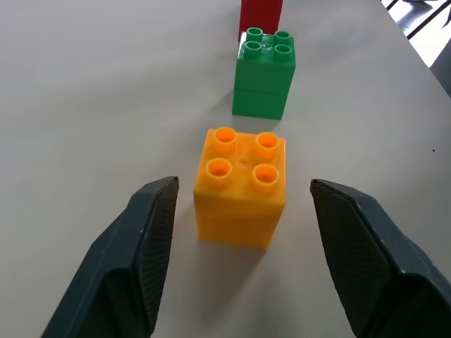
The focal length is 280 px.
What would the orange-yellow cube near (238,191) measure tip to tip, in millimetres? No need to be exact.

45

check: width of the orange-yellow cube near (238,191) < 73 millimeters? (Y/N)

Y

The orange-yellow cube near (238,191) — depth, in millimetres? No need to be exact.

95

